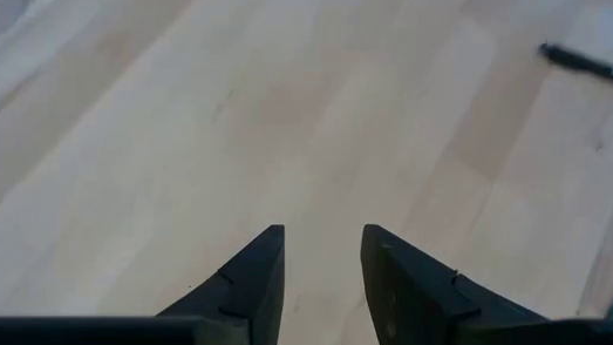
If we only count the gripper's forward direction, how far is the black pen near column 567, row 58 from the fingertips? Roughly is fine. 10 in
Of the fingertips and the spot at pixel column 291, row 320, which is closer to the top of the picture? The fingertips
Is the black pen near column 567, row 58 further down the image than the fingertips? No
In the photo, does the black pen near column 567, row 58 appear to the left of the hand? No
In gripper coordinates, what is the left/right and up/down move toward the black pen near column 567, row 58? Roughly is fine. 9 in to the right, then 2 in up
